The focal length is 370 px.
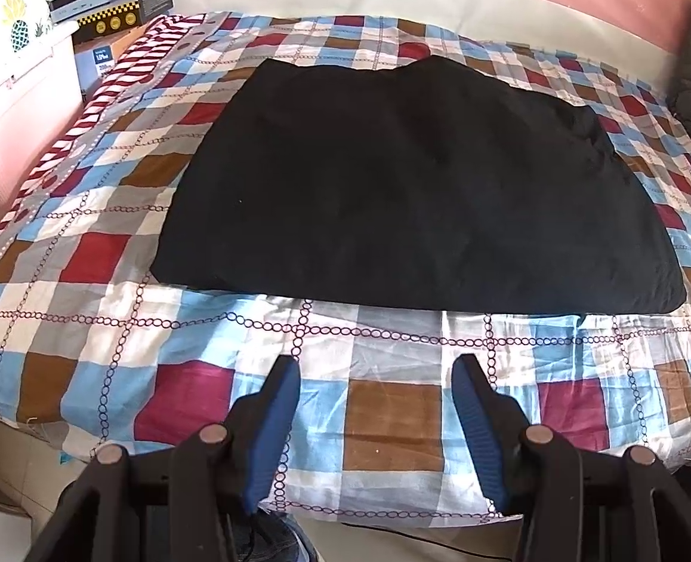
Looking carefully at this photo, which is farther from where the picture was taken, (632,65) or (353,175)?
(632,65)

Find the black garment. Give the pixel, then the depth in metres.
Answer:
[415, 192], 0.283 metres

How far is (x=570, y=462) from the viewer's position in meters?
0.061

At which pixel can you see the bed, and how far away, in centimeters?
(188, 335), 27.2 centimeters

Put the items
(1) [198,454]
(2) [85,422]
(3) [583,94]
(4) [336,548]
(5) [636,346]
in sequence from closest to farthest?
(1) [198,454] < (2) [85,422] < (5) [636,346] < (4) [336,548] < (3) [583,94]

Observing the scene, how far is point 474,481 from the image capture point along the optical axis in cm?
22.4

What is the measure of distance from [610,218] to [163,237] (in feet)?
1.329

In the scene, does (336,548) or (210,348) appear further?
(336,548)

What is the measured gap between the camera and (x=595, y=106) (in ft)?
2.127

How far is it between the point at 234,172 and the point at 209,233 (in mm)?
61

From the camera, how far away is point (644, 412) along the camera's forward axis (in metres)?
0.240

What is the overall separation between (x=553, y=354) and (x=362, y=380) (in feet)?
0.565

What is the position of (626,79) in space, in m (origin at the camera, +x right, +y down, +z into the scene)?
(0.835, -0.602, 0.733)

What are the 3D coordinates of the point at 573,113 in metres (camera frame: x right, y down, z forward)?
(0.311, -0.230, 0.395)

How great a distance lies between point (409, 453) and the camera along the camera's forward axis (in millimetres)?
236

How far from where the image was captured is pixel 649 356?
279 millimetres

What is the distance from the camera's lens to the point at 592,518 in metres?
0.058

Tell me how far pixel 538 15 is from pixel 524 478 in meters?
1.069

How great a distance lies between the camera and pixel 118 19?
24.17 inches
